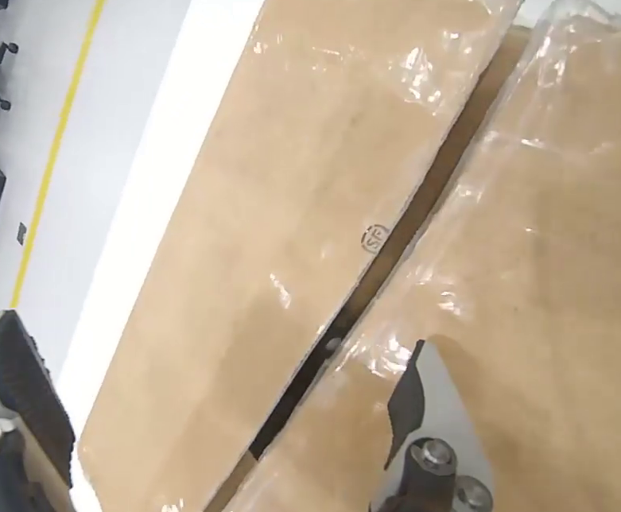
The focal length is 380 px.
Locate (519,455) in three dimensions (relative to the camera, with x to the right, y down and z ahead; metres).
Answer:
(0.058, 0.054, 0.109)

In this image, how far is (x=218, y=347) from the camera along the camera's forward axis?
0.589ft

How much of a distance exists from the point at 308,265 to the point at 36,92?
2.762 metres

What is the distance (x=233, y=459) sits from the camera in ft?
0.535

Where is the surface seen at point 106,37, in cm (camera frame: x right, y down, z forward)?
(-95.5, -104.9, 178.9)

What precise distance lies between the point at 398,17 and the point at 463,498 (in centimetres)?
16.0

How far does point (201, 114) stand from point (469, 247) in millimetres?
396

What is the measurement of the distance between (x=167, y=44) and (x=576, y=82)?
1718mm

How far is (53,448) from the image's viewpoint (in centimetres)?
8.2

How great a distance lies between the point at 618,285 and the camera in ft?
0.380

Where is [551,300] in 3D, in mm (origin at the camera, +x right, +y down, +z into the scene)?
(65, 13, 117)

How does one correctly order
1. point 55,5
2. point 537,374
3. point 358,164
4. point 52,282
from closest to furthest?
1. point 537,374
2. point 358,164
3. point 52,282
4. point 55,5

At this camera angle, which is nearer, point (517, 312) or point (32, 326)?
point (517, 312)

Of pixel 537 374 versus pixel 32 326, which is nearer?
pixel 537 374

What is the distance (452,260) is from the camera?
0.440 feet

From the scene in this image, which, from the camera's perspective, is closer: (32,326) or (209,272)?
(209,272)

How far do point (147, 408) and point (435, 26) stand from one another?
8.64 inches

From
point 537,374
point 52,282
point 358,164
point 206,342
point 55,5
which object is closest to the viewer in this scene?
point 537,374

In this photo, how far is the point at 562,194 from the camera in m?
0.123

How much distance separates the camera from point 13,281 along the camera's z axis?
2.017 m

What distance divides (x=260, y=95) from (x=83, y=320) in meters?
0.498

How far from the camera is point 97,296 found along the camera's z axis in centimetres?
51.7

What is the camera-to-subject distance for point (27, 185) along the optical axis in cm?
205.6
